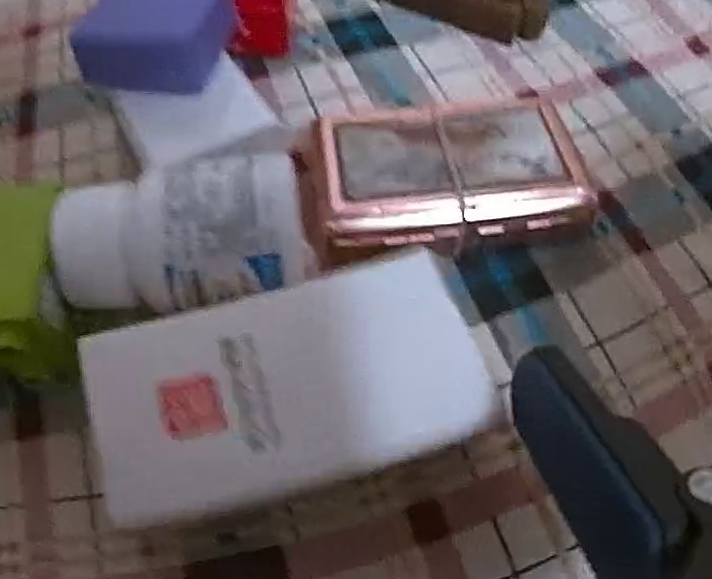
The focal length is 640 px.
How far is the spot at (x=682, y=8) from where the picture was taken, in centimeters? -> 21.1cm.
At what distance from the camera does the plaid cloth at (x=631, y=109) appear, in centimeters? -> 19.3cm.
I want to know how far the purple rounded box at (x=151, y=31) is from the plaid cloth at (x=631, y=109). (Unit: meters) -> 0.155m.
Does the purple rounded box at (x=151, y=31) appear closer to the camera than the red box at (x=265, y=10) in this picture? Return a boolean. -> True
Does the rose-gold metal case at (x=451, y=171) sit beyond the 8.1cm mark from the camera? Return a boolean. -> True
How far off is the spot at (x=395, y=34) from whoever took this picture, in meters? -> 0.216m.
